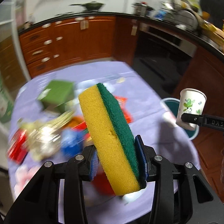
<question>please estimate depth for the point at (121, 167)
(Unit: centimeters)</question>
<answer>It's roughly 8.4 centimeters from the lens.</answer>
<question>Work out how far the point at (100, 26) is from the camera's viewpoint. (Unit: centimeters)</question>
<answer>It's about 101.7 centimeters away.</answer>
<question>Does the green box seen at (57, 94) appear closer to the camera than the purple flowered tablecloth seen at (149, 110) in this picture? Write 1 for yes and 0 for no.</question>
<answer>1</answer>
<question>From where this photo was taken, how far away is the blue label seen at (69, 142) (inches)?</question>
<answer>About 7.4 inches from the camera.</answer>
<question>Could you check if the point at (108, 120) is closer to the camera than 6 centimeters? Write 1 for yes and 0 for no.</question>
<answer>0</answer>
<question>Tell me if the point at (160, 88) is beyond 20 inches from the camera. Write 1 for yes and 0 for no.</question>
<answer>1</answer>
